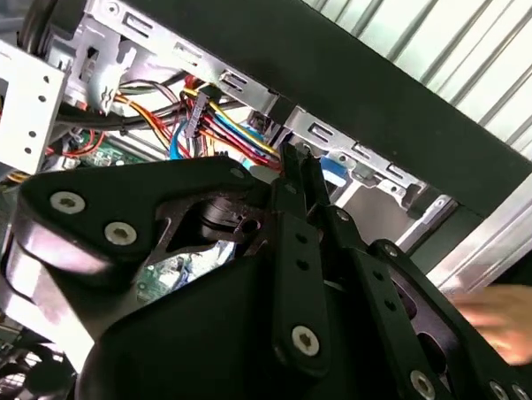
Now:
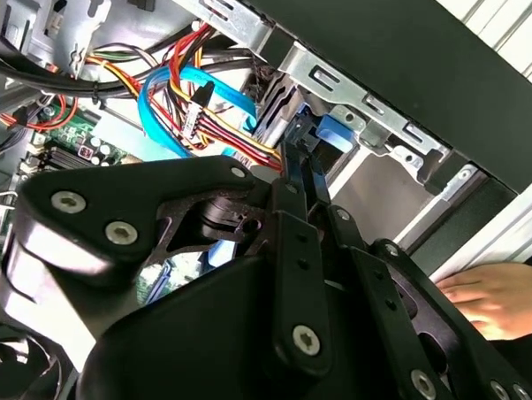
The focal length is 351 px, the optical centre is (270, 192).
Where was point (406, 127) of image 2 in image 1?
[389, 167]
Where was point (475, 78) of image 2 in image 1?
[443, 130]
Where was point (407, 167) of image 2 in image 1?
[393, 196]
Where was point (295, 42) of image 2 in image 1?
[296, 106]
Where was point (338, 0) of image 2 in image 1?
[329, 76]
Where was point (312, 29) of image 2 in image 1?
[309, 98]
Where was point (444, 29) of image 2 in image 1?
[415, 95]
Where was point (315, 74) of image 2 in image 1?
[313, 130]
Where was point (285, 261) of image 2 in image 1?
on the gripper
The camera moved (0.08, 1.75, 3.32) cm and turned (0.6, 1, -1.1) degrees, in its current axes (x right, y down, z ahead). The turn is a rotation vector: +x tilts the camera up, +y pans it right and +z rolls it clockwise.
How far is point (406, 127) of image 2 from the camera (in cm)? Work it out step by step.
Same point in image 1: (389, 167)
Lens distortion: small
Without the rotation = (389, 167) rotated by (-0.6, -1, 1.1) degrees = (383, 173)
Parallax in y = 173 - 127 = 46 px
Pixels from centre = 173 - 192 = -19 px
Depth = (focal length * move down - pixels from centre * move ahead) / parallax = (351 * 1.75 - (-19) * 3.32) / 46 = (614.25 - (-63.08)) / 46 = 677.33 / 46 = 14.7 cm
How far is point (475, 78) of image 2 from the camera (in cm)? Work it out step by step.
Same point in image 1: (443, 130)
Lens distortion: small
Without the rotation = (443, 130) rotated by (-0.6, -1, 1.1) degrees = (436, 138)
Parallax in y = 138 - 78 = 60 px
Pixels from centre = 138 - 192 = -54 px
Depth = (focal length * move down - pixels from centre * move ahead) / parallax = (351 * 1.75 - (-54) * 3.32) / 60 = (614.25 - (-179.28)) / 60 = 793.53 / 60 = 13.2 cm
